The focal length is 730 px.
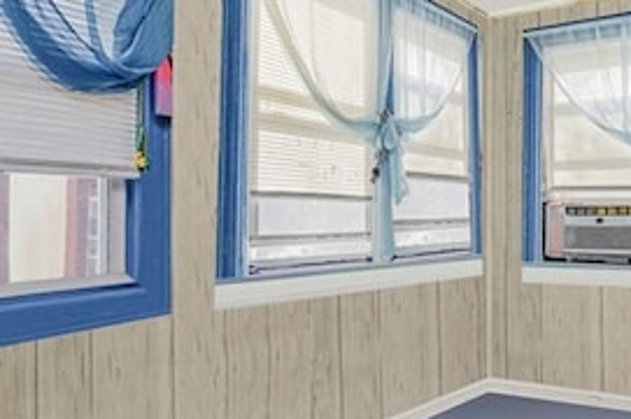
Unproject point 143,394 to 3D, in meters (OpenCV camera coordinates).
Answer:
(-0.61, 0.66, 2.61)

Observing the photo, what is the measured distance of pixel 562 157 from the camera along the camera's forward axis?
183 inches

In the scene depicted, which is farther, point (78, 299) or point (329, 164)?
point (329, 164)

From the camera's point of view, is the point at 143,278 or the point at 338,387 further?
the point at 338,387

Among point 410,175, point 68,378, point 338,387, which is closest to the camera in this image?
point 68,378

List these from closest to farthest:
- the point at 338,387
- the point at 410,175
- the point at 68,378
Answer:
the point at 68,378 < the point at 338,387 < the point at 410,175

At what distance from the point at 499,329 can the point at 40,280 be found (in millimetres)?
3274

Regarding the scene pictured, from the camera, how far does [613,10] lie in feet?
14.6

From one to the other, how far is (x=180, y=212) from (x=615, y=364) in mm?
2997

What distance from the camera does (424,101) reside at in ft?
13.7

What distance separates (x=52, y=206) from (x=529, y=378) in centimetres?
336

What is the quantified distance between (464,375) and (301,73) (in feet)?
7.61

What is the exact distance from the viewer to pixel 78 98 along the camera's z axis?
242 cm

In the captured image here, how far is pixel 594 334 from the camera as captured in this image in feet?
14.7

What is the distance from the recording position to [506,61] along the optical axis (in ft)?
16.0

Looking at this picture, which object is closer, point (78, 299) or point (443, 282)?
point (78, 299)

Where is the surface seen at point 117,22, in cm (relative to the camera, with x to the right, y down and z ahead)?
(-67, -63, 249)

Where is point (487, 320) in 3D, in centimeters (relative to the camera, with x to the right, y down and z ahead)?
(115, 74, 481)

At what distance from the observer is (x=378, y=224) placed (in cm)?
384

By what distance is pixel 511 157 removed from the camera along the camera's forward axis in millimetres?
4843

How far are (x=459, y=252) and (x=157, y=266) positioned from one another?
239cm

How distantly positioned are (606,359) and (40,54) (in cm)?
369

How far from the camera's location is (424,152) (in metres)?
4.28
